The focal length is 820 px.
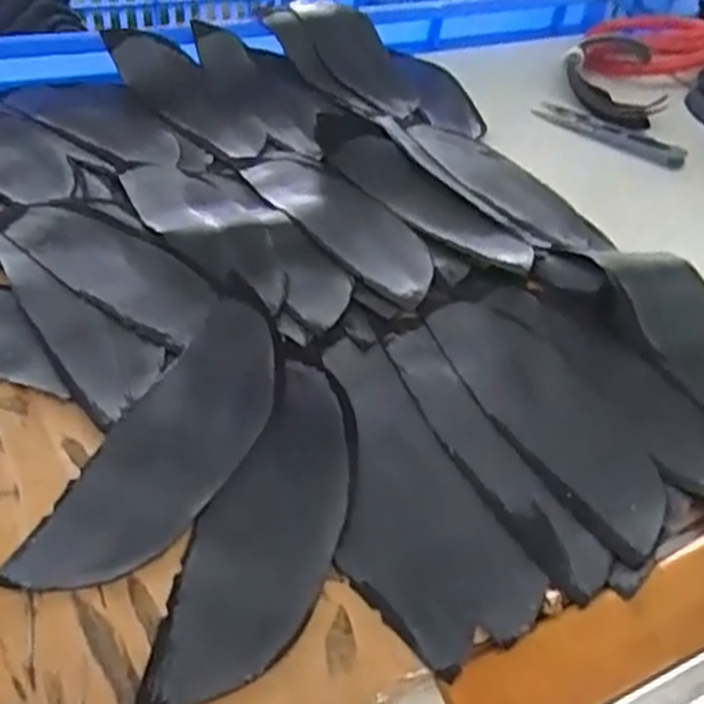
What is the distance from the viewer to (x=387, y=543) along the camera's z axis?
0.281 meters

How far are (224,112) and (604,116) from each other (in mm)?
255

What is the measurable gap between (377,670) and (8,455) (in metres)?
0.153

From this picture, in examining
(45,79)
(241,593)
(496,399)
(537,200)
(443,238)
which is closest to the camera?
(241,593)

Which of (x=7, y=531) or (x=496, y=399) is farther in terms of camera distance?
(x=496, y=399)

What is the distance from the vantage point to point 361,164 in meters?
0.453

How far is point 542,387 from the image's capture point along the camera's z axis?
0.340 metres

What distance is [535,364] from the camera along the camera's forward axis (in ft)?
1.149

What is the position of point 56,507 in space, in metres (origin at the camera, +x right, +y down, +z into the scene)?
(-0.101, 0.053, 0.282)

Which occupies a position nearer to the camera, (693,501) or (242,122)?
(693,501)

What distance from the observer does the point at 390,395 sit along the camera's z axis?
1.088ft

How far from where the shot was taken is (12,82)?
0.502m

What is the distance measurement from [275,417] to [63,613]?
0.101 meters

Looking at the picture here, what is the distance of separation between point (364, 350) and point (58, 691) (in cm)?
17.8

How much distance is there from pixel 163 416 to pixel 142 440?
0.044 feet

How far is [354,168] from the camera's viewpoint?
45.1 centimetres

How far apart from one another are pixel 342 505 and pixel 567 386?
0.116 meters

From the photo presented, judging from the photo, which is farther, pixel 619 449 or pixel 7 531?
pixel 619 449

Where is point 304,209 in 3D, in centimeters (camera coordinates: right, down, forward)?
(-2.5, -7.4, 42.3)

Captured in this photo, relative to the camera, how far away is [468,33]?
629 mm

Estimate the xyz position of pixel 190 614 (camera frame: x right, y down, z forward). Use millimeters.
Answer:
(-51, 83, 259)

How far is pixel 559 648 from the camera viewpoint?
25.9 cm

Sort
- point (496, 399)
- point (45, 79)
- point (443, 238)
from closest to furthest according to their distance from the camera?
point (496, 399) < point (443, 238) < point (45, 79)
